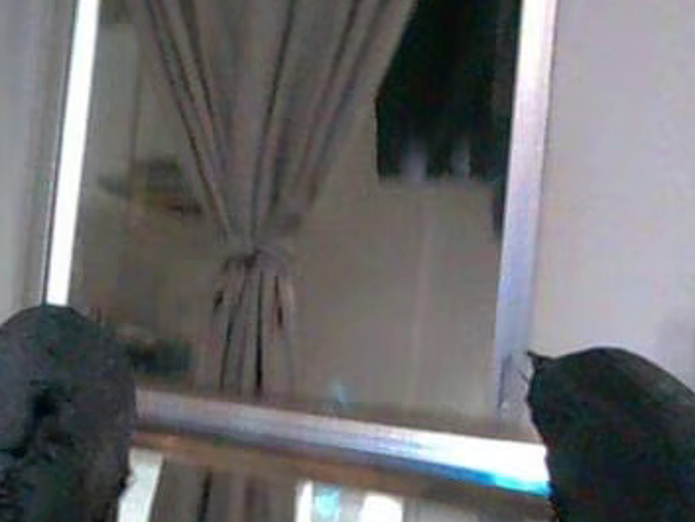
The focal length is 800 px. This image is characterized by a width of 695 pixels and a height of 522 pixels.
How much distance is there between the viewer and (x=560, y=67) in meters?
1.052

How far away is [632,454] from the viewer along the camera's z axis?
3.16 inches

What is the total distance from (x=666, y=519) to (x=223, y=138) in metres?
1.160

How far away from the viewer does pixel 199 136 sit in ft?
3.912

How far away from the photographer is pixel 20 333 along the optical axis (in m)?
0.081

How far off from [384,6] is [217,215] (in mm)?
382

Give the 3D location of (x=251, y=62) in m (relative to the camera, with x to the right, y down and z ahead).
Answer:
(-0.144, -0.293, 1.173)

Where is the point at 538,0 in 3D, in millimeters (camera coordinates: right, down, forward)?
(249, -341, 1080)

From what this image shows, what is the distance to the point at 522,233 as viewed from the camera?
3.413ft

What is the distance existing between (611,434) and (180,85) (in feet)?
3.904

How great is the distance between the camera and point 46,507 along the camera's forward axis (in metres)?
0.064

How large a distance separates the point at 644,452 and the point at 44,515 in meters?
0.057

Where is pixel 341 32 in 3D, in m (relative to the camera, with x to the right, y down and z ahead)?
(-0.011, -0.325, 1.145)

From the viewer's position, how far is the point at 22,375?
74 mm

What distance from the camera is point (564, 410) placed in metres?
0.093

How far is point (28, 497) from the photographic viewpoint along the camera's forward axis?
0.063 m
